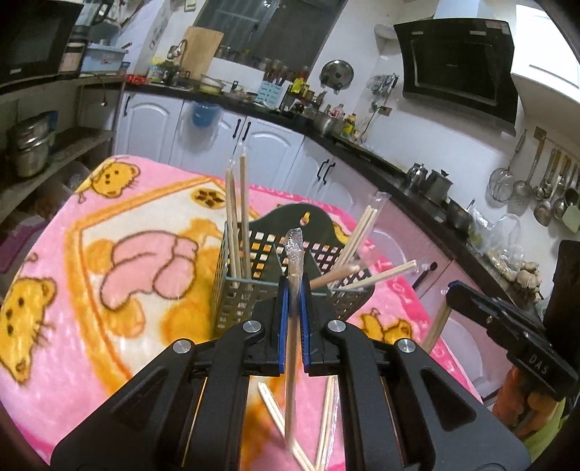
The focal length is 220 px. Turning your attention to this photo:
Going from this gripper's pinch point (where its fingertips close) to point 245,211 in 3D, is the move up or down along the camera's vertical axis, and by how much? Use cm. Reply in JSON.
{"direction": "up", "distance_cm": 5.5}

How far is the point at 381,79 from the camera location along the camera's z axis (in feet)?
4.922

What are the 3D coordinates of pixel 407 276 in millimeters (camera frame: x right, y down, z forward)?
(347, 135, 584)

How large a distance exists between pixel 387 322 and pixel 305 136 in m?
1.303

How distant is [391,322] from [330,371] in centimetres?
37.5

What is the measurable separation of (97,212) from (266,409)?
0.415 metres

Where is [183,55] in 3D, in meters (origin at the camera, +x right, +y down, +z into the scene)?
(-0.801, -1.322, 1.150)

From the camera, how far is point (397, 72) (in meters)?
1.361

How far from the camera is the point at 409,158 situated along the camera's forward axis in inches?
49.06

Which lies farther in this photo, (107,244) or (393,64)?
(393,64)

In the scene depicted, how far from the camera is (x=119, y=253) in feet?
0.856

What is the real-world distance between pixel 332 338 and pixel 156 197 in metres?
0.464

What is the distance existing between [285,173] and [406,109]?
1.027 metres

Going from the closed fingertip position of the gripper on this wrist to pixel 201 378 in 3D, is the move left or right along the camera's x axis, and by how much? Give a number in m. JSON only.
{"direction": "left", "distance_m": 0.030}

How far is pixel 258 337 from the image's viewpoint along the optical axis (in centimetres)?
7.4

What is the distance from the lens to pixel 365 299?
25.5cm

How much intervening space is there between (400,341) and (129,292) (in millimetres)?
293

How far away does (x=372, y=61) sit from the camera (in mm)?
1570

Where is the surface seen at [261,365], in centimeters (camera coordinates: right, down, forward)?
(-0.9, 4.4, 6.3)

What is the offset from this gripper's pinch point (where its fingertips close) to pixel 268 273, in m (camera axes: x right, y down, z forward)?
(-0.024, 0.015, 0.129)

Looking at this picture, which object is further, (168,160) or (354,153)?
(168,160)

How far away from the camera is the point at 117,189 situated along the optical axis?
371mm

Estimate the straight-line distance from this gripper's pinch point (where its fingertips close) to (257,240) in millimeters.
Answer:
132

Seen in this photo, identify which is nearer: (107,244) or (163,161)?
(107,244)

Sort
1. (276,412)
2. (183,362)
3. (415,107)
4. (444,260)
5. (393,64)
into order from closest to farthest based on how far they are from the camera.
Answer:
(183,362), (276,412), (444,260), (415,107), (393,64)

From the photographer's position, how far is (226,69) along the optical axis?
55.41 inches

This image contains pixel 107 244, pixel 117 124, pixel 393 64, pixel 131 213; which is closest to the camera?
pixel 107 244
